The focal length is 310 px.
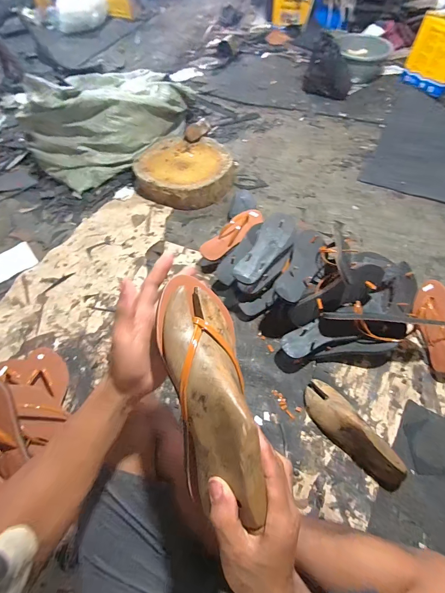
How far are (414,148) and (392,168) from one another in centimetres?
22.7

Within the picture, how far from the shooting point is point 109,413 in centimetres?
34.4

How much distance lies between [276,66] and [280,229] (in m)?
1.323

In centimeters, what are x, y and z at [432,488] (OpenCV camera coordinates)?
(41.0, 37.6, 57.4)

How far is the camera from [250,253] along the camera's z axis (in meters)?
0.804

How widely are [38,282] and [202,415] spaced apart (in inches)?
32.33

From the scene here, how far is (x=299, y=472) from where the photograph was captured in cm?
61.4

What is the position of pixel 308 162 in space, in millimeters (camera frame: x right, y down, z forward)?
(348, -538, 1249)

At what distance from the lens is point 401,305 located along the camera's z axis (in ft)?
2.551

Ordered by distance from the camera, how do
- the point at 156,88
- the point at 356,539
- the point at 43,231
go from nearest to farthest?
the point at 356,539 → the point at 43,231 → the point at 156,88

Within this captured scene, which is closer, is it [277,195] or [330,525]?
[330,525]

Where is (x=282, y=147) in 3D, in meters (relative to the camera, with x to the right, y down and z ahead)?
(0.254, -0.621, 1.302)

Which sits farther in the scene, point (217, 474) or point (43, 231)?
point (43, 231)

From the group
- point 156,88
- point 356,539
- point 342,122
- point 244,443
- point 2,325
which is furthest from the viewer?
point 342,122

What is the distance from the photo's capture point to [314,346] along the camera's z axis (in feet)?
2.322

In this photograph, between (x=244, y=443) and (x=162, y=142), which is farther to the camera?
(x=162, y=142)

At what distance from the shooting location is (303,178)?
118.7cm

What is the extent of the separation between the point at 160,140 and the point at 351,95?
0.963m

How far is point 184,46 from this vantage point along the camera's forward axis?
7.658 ft

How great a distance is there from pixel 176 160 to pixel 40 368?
0.865 metres

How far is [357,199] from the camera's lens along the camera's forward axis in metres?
1.115

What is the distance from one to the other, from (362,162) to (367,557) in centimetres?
127.1

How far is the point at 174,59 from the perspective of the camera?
221.2cm
